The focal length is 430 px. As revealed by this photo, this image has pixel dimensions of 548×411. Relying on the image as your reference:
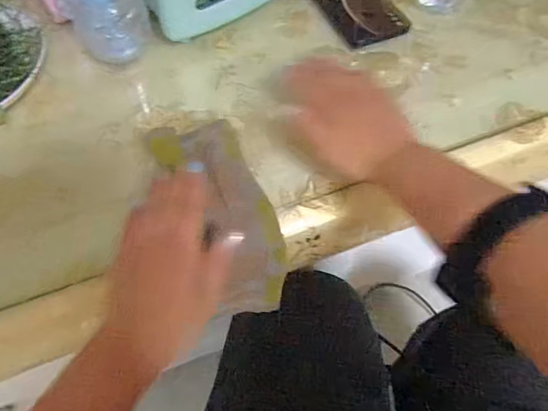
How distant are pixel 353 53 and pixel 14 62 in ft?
1.286

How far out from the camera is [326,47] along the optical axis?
0.518 meters

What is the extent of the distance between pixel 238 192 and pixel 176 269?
11.3 centimetres

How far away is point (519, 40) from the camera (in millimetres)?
519

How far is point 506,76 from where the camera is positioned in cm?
48.8

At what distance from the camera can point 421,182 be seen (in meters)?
0.333

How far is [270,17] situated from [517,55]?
0.288 metres

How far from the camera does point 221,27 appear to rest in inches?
20.37

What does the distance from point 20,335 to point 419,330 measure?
1.414 ft

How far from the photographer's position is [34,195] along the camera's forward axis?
1.379ft

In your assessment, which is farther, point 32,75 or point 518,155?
point 518,155

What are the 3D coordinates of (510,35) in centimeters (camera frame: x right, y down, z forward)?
(27.4, -20.2, 52.2)

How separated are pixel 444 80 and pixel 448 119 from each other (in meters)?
0.057

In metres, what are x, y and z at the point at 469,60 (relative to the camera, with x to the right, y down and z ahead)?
(0.220, -0.168, 0.504)

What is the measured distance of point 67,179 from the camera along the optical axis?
16.95 inches

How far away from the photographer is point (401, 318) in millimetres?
679

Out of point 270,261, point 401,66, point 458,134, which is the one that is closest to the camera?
point 270,261

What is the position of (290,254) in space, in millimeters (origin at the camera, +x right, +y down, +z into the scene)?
(13, 45, 416)

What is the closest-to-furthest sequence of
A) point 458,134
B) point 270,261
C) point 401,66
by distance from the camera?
1. point 270,261
2. point 458,134
3. point 401,66

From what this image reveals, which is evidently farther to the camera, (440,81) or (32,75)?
(440,81)

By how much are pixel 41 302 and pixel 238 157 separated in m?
0.230

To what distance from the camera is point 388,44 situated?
518mm

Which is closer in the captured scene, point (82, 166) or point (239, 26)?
point (82, 166)
